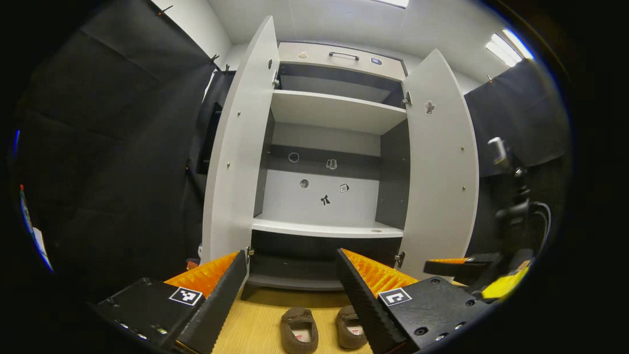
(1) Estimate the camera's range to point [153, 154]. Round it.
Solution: ~29 inches
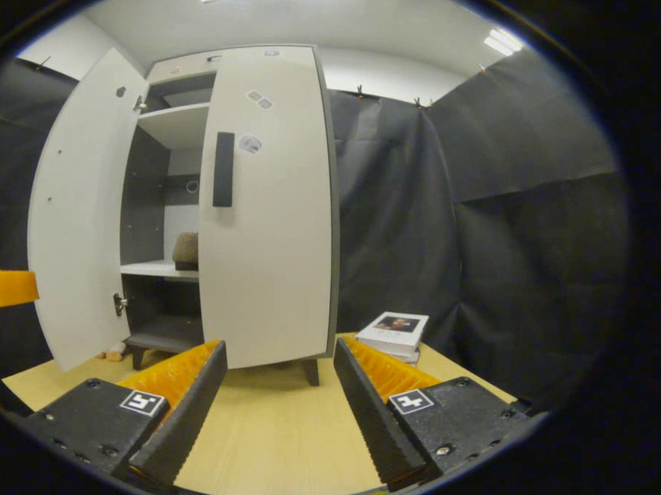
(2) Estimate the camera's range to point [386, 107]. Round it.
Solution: ~43 inches
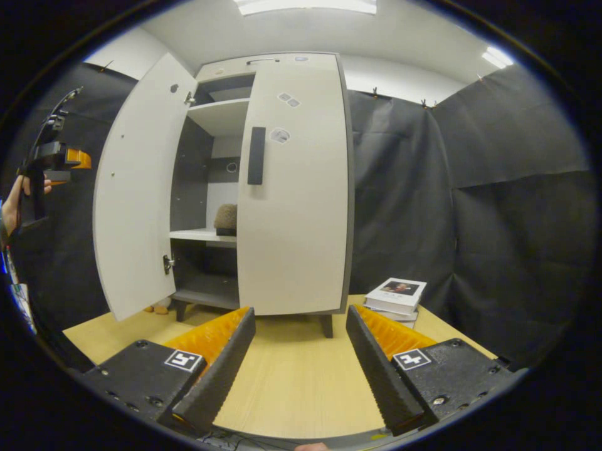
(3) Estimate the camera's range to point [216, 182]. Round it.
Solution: ~29 inches
